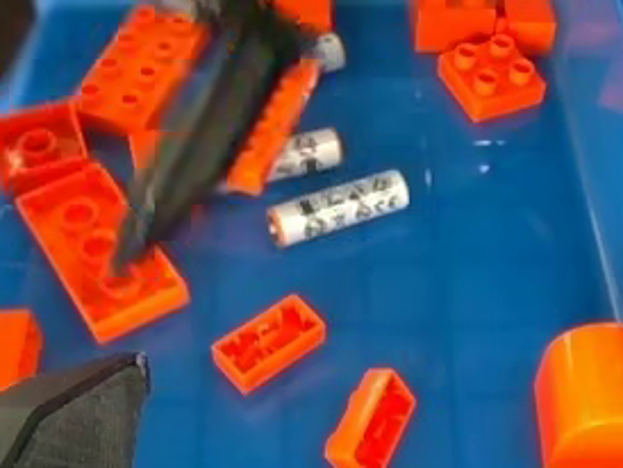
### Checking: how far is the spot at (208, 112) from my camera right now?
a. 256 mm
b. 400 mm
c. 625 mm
a

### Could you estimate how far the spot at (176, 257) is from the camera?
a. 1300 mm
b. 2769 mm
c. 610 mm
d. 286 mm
d

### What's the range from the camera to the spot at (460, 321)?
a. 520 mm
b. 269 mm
b

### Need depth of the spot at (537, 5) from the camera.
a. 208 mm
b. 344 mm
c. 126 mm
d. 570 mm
b

